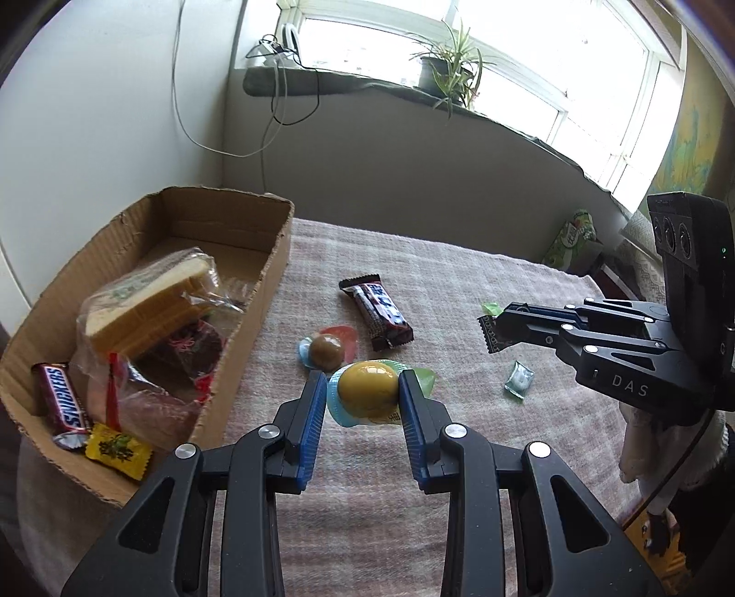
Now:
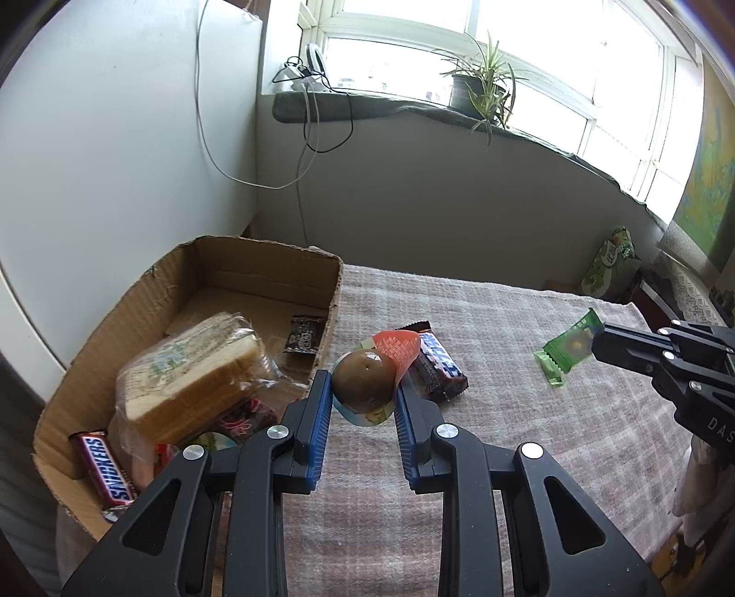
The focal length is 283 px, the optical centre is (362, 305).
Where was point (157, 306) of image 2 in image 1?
[122, 249]
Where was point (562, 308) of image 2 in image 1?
[513, 270]
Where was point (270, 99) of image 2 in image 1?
[242, 73]
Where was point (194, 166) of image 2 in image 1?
[165, 131]
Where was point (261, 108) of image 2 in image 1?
[233, 81]
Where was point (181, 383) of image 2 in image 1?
[137, 297]
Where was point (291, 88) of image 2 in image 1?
[262, 64]
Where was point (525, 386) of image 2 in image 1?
[472, 332]
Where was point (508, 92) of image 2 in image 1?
[473, 74]
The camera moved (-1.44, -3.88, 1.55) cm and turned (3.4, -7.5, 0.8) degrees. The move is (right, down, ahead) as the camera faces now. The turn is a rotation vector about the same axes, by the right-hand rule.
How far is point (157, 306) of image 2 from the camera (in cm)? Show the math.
Same point in image 1: (122, 249)
Lens distortion: too large to triangulate
Estimated depth ~ 21.1 cm
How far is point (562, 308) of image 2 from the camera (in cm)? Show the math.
Same point in image 1: (513, 270)
Lens distortion: too large to triangulate
Estimated depth ~ 33.6 cm
